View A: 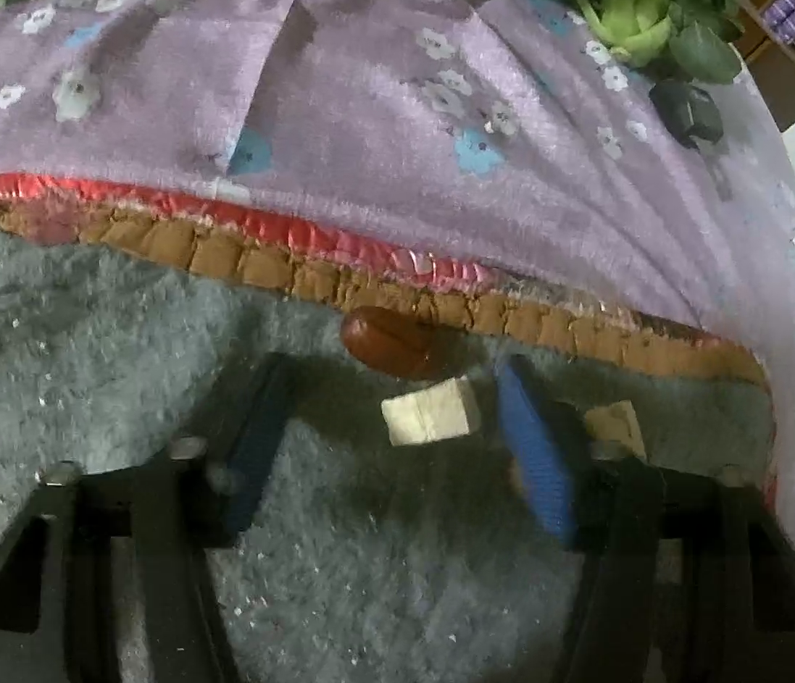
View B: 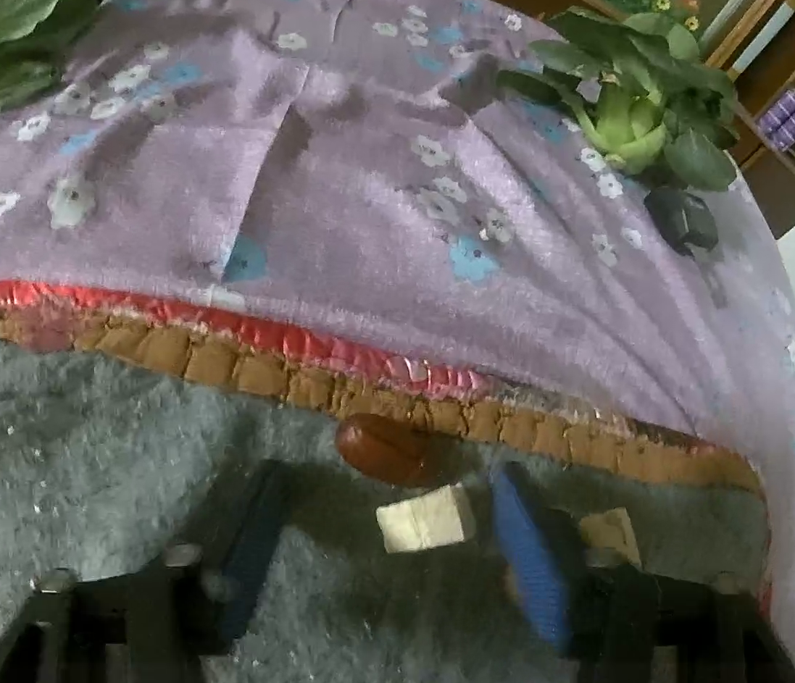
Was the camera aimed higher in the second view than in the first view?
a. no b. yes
b

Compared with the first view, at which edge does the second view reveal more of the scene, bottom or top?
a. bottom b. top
b

